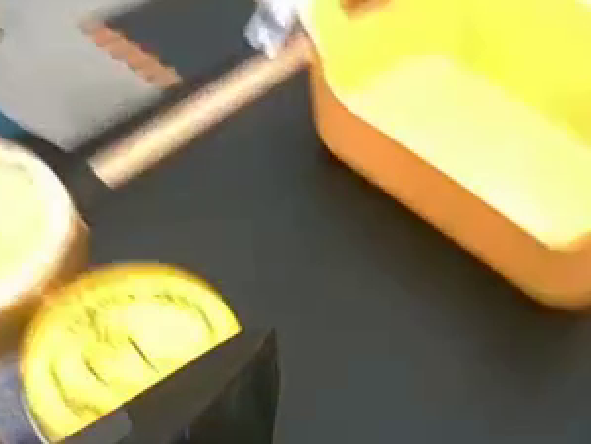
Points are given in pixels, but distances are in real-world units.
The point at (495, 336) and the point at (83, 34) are 166.1 centimeters apart.
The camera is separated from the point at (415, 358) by 27.4 centimeters.
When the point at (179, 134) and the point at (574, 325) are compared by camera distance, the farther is the point at (179, 134).
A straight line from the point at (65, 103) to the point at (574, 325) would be 146.3 centimeters long.
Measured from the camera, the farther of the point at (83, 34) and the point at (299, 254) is the point at (83, 34).
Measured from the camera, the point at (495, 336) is 28.4 centimeters away.
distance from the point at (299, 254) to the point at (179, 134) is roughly 9.7 centimeters
